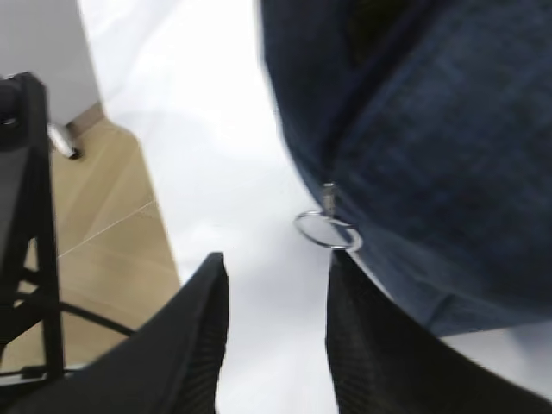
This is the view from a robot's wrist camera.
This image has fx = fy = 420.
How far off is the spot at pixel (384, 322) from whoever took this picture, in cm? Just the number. 8.2
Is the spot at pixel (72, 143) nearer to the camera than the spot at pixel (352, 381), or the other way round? spot at pixel (352, 381)
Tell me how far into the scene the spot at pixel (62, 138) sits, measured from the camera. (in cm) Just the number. 176.1
